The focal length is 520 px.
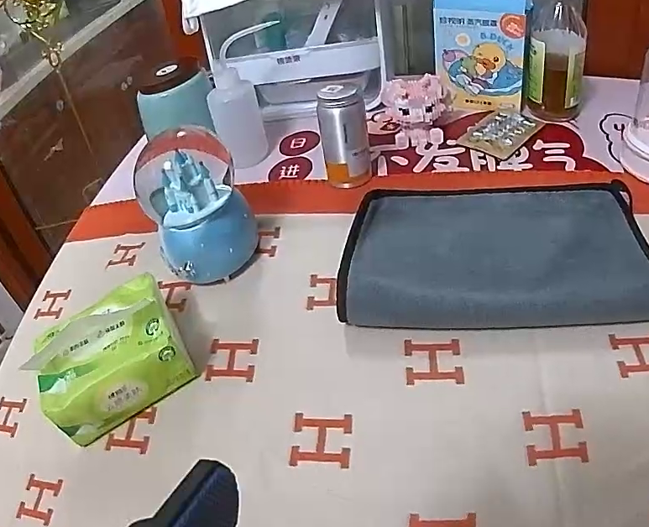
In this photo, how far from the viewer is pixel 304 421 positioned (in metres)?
0.386

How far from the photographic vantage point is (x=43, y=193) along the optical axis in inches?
49.41

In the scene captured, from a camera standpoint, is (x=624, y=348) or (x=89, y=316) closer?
(x=624, y=348)

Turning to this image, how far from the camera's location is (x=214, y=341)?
1.518 feet

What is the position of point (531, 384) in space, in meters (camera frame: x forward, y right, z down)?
(0.366, 0.157, 0.093)

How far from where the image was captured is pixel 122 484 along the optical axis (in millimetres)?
375

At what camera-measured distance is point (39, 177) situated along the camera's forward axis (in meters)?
1.225

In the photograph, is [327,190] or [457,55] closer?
[327,190]

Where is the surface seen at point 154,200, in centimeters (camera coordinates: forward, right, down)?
(46.8, -16.2, -6.0)

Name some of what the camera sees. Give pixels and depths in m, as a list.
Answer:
- blue snow globe (201, 215): 0.477 m
- green tissue pack (112, 357): 0.394 m
- grey towel (507, 261): 0.448 m
- can (343, 135): 0.548 m
- tablecloth (532, 441): 0.332 m

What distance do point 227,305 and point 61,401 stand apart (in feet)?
0.607

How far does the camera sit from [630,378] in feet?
1.141

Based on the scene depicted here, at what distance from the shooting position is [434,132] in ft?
2.044

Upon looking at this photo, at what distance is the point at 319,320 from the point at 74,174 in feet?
3.536

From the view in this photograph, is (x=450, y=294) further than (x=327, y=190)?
No

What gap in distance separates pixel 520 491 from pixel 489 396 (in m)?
0.080

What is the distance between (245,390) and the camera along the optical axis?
41.8cm

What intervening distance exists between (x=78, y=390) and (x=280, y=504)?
0.187 m
